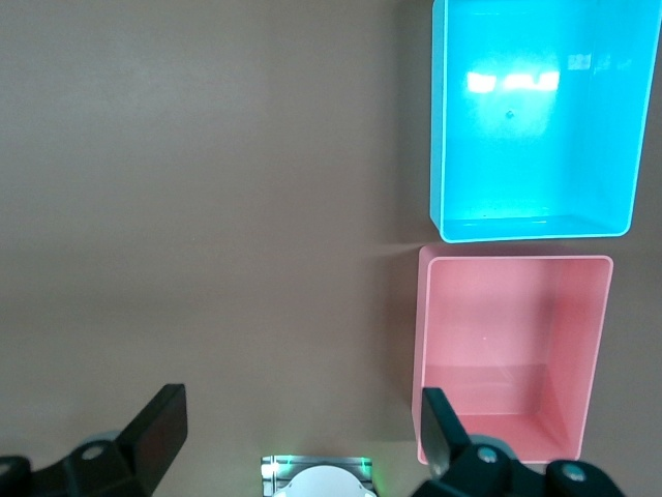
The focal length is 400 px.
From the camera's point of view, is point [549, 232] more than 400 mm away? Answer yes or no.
yes
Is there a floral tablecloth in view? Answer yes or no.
no
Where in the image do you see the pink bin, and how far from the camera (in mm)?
[513, 352], 654 mm
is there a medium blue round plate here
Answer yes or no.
no
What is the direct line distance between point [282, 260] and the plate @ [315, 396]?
I can't spot any plate.
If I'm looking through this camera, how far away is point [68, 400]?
Estimated at 684 mm.
